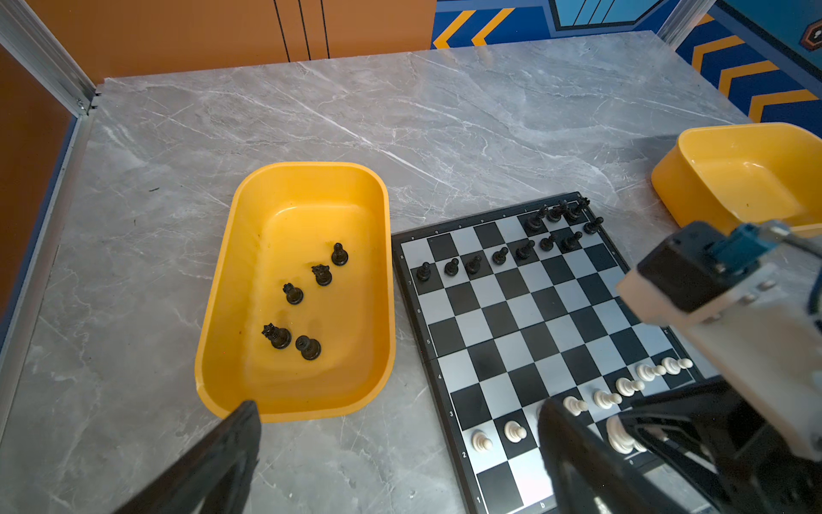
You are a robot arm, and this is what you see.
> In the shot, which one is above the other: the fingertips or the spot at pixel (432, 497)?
the fingertips
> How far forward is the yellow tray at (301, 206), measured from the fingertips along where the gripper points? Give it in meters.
0.30 meters
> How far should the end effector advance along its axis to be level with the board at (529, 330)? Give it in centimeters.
18 centimeters
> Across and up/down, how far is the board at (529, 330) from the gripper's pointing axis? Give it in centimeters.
14 centimeters right and 12 centimeters down
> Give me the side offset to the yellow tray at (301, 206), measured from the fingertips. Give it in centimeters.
12 centimeters left
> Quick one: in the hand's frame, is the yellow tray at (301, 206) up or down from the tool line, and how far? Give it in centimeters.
3 centimeters down
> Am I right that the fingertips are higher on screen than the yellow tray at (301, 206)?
no
